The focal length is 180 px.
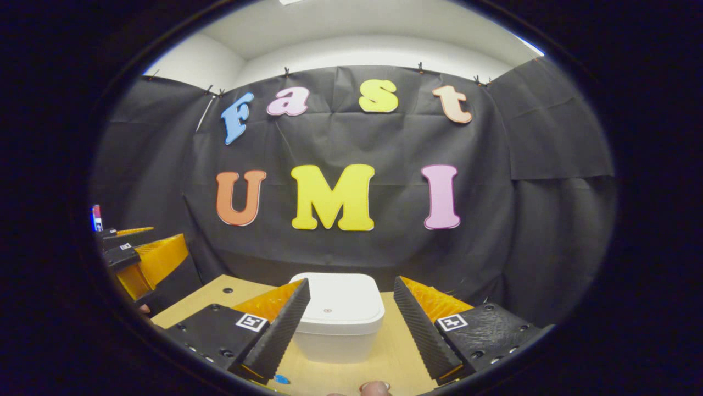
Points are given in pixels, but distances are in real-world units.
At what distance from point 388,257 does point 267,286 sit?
0.60 meters

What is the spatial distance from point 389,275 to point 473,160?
693 millimetres

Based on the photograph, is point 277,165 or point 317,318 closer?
point 317,318

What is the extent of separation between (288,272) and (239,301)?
0.29 meters

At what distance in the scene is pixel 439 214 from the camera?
25.33 inches

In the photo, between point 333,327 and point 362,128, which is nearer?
point 333,327

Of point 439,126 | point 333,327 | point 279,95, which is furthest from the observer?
point 279,95

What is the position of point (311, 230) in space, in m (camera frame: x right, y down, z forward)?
(-0.168, 0.123, 0.701)

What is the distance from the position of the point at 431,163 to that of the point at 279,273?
0.87m

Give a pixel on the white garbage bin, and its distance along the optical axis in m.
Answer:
[340, 317], 0.246 m

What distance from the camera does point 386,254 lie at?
68.4 centimetres

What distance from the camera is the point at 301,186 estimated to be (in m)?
0.71

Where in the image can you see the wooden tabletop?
(395, 352)

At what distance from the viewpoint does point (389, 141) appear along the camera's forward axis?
2.300 feet

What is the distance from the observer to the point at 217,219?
69.2 centimetres

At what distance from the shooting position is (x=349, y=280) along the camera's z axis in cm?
39.6

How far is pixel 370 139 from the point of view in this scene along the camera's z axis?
70.8cm

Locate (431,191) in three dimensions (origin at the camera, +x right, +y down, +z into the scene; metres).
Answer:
(0.319, -0.058, 0.650)

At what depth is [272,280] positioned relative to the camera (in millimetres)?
702
